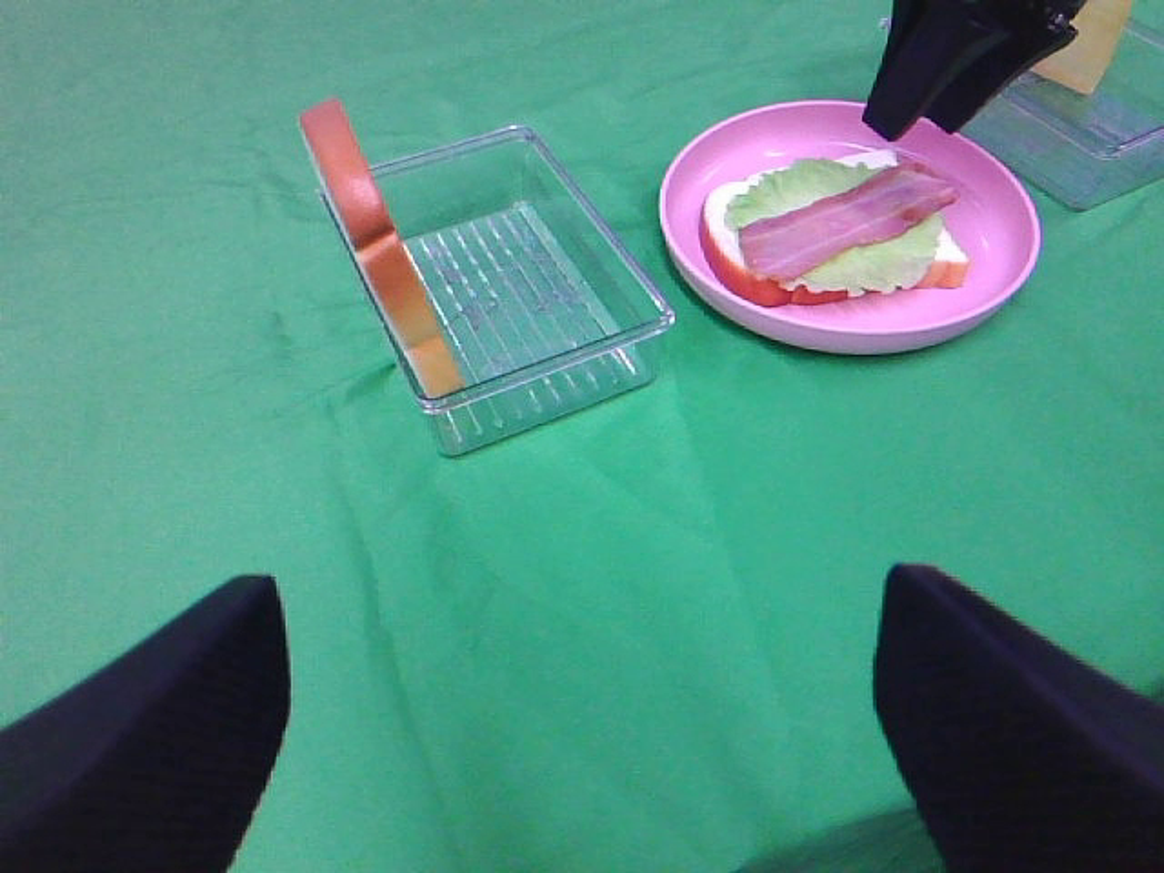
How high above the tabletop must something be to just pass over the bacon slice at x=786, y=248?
4.1 centimeters

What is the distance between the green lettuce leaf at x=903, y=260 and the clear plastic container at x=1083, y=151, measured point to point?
15.0 centimeters

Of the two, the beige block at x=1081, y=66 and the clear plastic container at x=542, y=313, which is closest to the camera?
the clear plastic container

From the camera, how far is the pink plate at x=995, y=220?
52.5 centimeters

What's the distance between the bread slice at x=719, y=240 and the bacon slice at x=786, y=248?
3.9 centimeters

